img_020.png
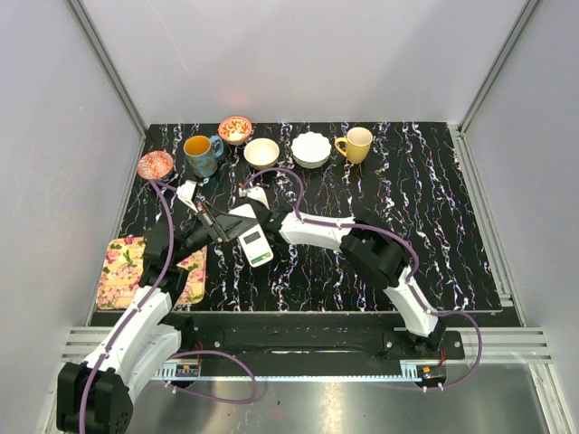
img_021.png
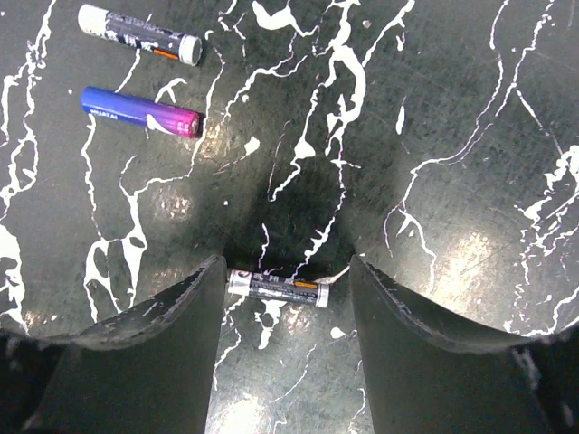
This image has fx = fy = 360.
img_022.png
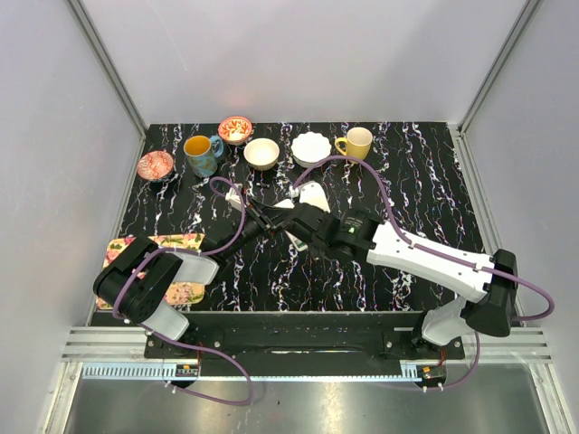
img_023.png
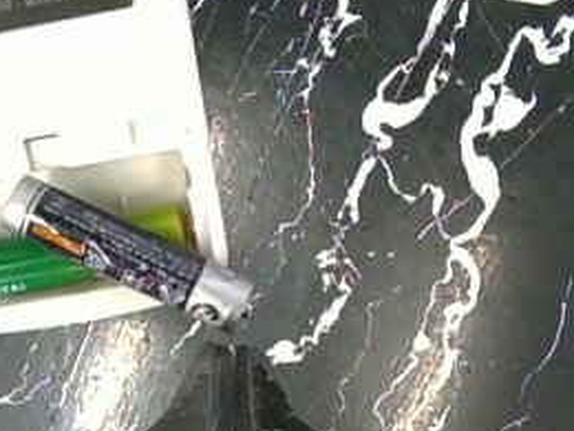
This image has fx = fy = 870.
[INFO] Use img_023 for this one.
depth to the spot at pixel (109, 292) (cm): 14.7
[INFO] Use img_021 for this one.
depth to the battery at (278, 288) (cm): 15.0
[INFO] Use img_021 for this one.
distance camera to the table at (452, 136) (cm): 13.9
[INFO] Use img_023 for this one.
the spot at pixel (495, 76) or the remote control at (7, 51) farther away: spot at pixel (495, 76)
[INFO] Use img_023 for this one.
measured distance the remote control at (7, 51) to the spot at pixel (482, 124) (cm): 24.6
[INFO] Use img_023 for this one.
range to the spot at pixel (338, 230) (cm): 34.1
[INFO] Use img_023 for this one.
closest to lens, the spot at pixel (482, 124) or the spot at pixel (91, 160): spot at pixel (91, 160)
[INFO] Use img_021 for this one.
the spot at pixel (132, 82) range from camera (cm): 13.9
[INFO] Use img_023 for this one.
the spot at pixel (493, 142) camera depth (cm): 34.8
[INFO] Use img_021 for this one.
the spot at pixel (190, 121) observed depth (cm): 13.3
